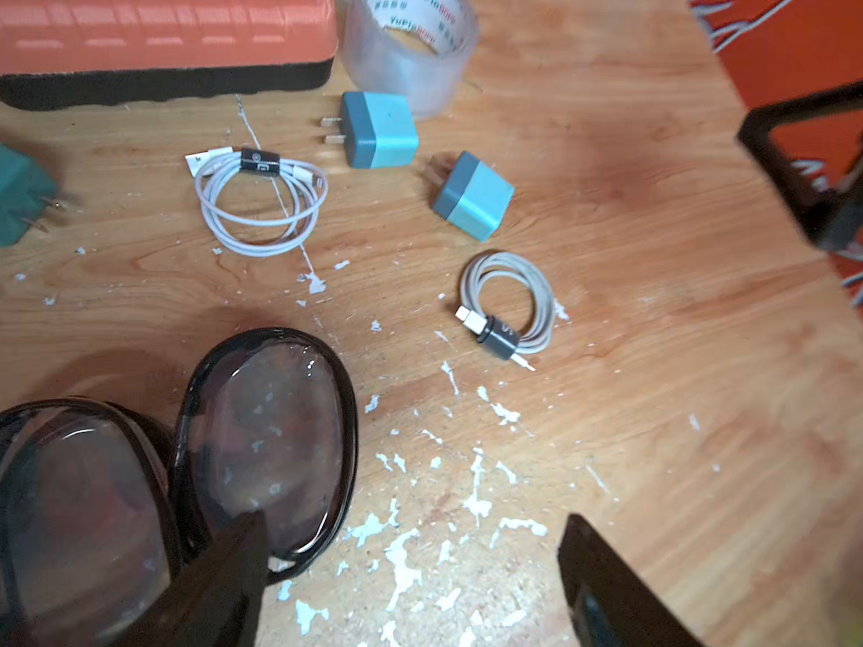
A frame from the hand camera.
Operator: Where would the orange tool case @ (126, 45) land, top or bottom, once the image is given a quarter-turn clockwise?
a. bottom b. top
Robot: b
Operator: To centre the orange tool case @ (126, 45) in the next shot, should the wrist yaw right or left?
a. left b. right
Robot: a
